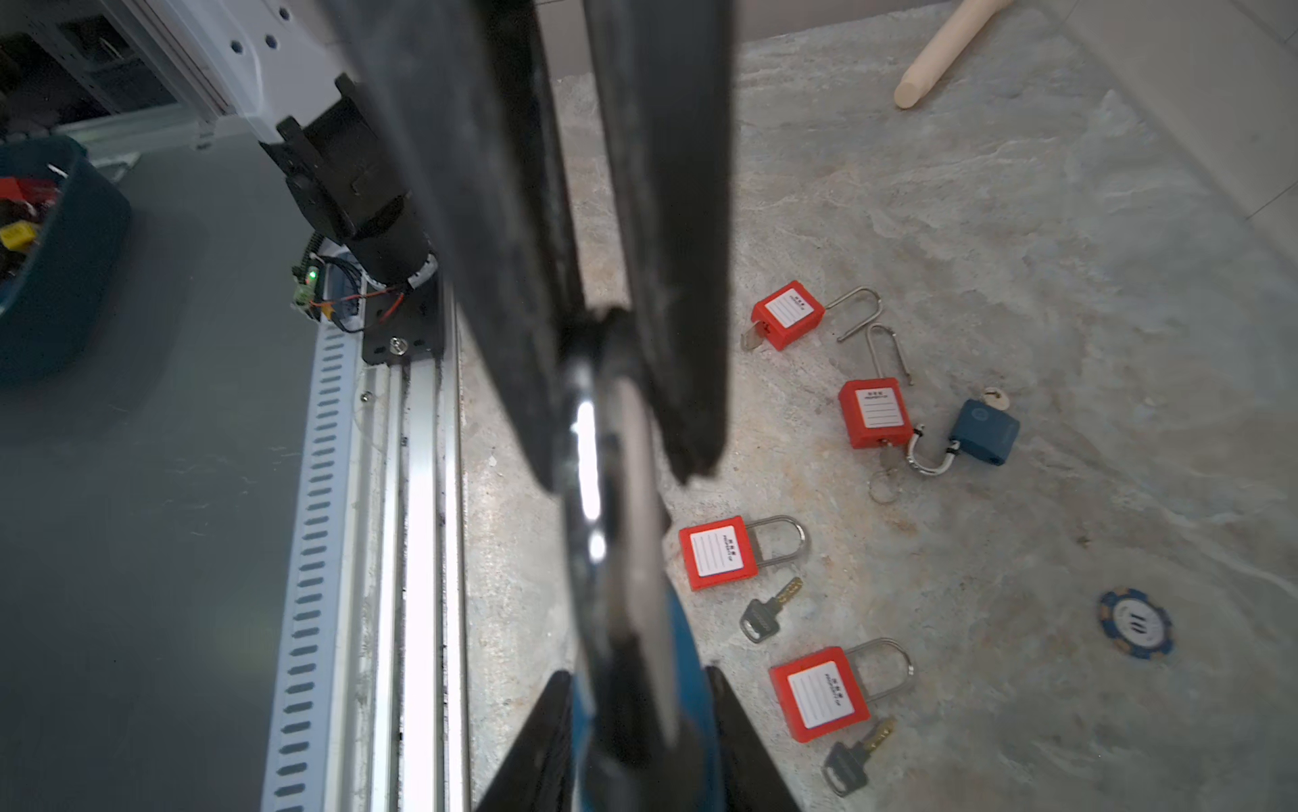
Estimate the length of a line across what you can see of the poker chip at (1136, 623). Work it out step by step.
Physical span ≈ 3.8 cm
Edge pixels: (1115, 645), (1155, 605)
Span in pixels = √((1155 - 1115)² + (645 - 605)²) = 57 px
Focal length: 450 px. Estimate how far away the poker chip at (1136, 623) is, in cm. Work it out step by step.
Depth = focal length · physical span / span in pixels = 450 · 3.8 / 57 = 30.0 cm
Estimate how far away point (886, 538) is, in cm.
32.4
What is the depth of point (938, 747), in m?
0.276
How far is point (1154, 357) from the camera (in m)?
0.361
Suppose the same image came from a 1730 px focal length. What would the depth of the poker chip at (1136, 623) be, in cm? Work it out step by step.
Depth = focal length · physical span / span in pixels = 1730 · 3.8 / 57 = 115.3 cm
